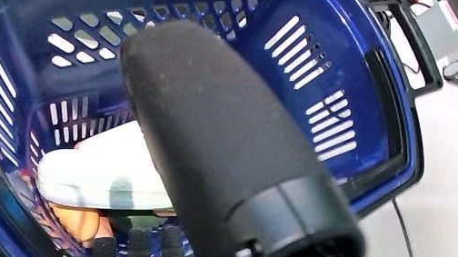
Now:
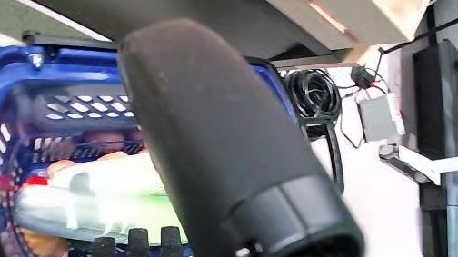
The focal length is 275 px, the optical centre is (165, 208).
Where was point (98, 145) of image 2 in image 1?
[121, 110]
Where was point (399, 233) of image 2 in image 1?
out of view
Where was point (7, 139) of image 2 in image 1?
[10, 90]
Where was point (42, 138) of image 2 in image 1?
[56, 103]
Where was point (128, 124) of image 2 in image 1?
hidden
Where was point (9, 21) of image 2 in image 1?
hidden
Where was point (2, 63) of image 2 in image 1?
out of view
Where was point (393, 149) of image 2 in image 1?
out of view
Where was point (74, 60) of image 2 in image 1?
out of view
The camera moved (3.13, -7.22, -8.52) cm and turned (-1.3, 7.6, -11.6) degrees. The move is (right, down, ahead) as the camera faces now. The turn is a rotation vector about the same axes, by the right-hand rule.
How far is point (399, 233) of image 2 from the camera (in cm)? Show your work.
Same point in image 1: out of view, so can't triangulate
Estimated depth ≈ 119.6 cm
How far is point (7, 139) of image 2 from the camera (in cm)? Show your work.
Same point in image 1: (10, 90)
Lens distortion: small
With the camera's turn undone = (10, 90) rotated by (1.3, -7.6, 11.6) degrees = (-13, 37)
Disparity in y = 37 - 139 = -102 px
Pixels from centre = 37 - 208 = -171 px
Depth = (focal length · move down - pixels from centre · move ahead) / disparity = (275 · (-7.22) - (-171) · (-8.52)) / (-102) = (-1985.5 - 1456.92) / (-102) = -3442.42 / (-102) = 33.7 cm
